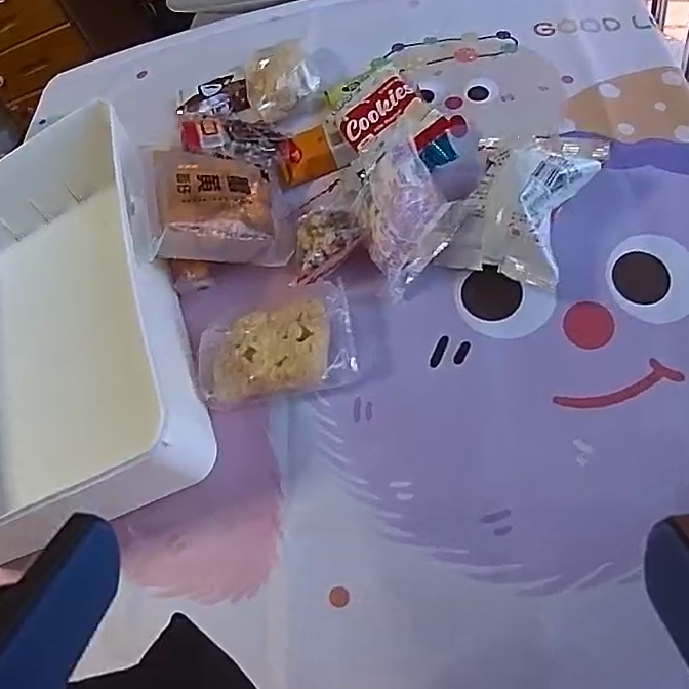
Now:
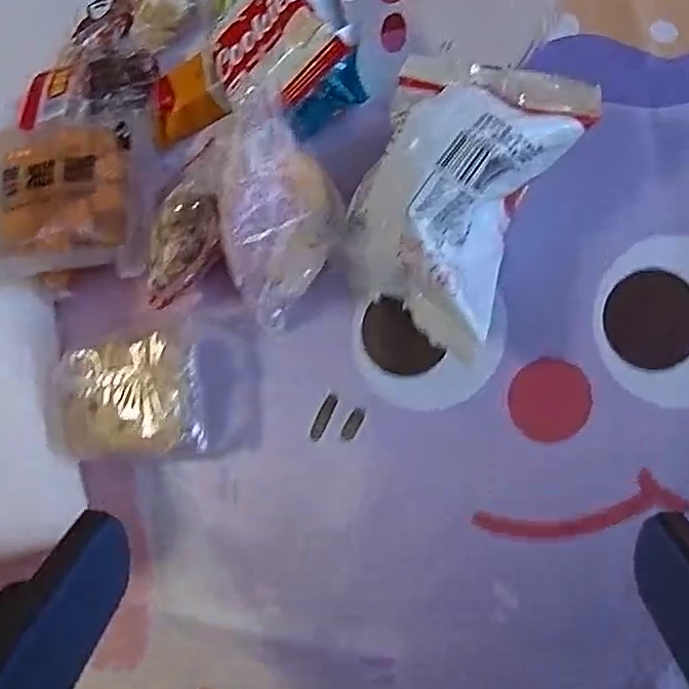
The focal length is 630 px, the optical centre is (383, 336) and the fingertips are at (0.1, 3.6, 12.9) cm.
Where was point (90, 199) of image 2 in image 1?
[246, 208]
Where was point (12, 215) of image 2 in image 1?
[184, 208]
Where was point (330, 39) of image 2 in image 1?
[438, 117]
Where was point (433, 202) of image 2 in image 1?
[531, 194]
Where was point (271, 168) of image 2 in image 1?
[418, 181]
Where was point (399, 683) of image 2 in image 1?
[514, 530]
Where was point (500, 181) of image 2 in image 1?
[558, 192]
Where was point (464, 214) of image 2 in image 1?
[542, 208]
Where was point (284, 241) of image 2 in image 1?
[433, 222]
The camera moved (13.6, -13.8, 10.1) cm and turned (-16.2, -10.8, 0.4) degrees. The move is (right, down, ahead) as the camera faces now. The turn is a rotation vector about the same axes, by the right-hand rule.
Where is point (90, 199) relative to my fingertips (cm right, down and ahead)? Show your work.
In image 1: (246, 208)
Lens distortion: too large to triangulate
Depth ≈ 29.7 cm
Right of the camera ≈ -15.2 cm
Down from the camera ≈ -7.1 cm
Offset = (right, down, depth) - fingertips = (-15.2, -7.1, 29.7) - (0.1, 3.6, 12.9) = (-15.3, -10.7, 16.8) cm
Would closing now pinch that exact spot? no
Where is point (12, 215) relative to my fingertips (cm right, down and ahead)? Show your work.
In image 1: (184, 208)
Lens distortion: too large to triangulate
Depth ≈ 28.4 cm
Right of the camera ≈ -19.4 cm
Down from the camera ≈ -6.3 cm
Offset = (right, down, depth) - fingertips = (-19.4, -6.3, 28.4) - (0.1, 3.6, 12.9) = (-19.5, -9.9, 15.5) cm
Would closing now pinch that exact spot? no
